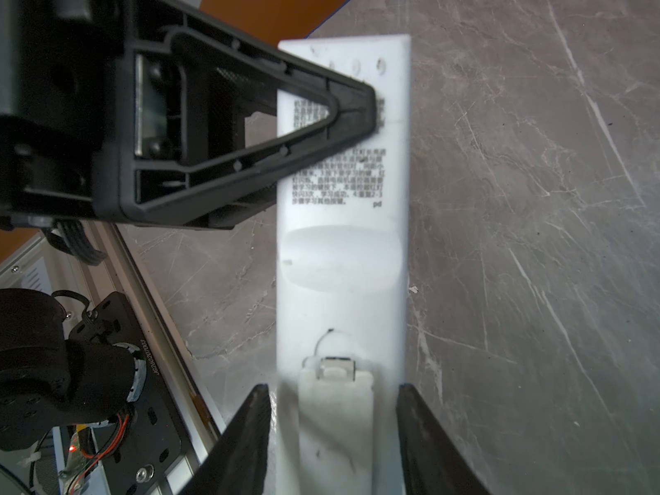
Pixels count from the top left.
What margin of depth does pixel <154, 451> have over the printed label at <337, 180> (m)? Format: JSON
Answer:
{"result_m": 0.157}
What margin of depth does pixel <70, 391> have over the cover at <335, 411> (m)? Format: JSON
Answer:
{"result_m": 0.133}
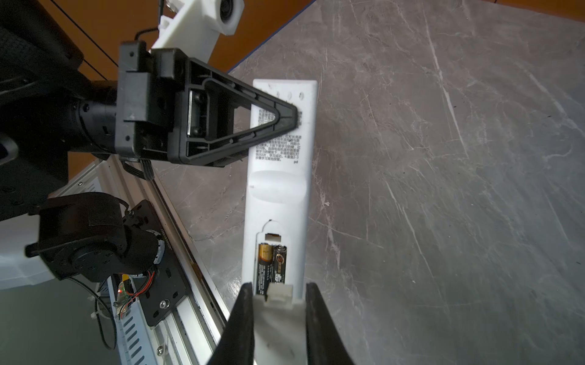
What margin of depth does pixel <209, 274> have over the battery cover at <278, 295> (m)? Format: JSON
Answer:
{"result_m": 0.222}
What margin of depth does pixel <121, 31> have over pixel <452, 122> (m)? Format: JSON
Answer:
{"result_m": 0.103}
